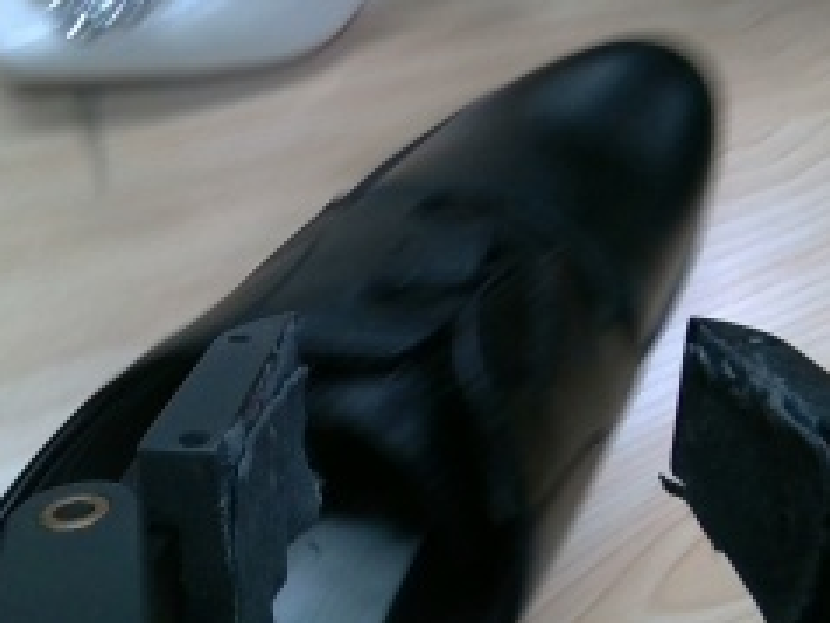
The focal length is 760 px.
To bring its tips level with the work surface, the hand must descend 0.108 meters.
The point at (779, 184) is 0.000 meters above the work surface.
